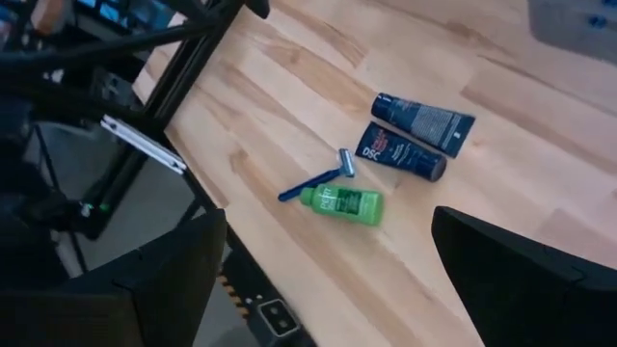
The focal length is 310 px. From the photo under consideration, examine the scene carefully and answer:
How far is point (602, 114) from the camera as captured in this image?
0.882 feet

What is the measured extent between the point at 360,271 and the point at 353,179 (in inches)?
4.16

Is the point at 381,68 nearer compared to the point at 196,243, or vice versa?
the point at 196,243

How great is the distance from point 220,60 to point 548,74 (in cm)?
47.6

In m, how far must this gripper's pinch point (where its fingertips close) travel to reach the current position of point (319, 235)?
0.29

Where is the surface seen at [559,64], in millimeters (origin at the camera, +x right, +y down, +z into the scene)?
(236, -101, 291)

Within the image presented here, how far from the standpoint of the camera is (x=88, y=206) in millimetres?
625

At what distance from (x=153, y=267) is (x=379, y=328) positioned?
12.63 inches

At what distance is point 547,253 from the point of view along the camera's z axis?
71 mm

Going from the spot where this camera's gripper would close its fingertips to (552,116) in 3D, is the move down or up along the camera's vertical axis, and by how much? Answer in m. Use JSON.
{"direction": "up", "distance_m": 0.070}

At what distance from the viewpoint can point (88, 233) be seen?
0.64m

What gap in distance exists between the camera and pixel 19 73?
1.351 ft

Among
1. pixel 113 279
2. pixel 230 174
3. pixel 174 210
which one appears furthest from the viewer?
pixel 174 210

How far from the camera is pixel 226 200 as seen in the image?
1.582ft

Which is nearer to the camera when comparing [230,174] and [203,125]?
[230,174]

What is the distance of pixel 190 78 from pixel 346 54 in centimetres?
31.1

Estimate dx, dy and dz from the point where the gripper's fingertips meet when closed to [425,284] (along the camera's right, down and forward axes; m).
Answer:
(0.109, 0.095, 0.206)

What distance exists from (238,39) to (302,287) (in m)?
0.42

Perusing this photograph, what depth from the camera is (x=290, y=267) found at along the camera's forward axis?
15.80 inches

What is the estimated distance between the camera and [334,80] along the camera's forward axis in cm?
42.1

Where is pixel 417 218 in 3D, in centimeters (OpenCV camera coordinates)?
(11.7, 4.9, 33.2)

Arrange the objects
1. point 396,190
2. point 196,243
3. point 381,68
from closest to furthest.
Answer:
point 196,243, point 396,190, point 381,68

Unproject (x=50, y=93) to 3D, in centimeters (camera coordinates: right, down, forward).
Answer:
(-36.9, -11.4, 44.7)

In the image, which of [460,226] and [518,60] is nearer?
[460,226]

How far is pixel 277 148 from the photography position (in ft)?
1.48

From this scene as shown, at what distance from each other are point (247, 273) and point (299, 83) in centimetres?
27.6

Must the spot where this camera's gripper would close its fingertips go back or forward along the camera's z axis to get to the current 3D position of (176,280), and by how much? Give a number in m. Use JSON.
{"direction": "back", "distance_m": 0.036}
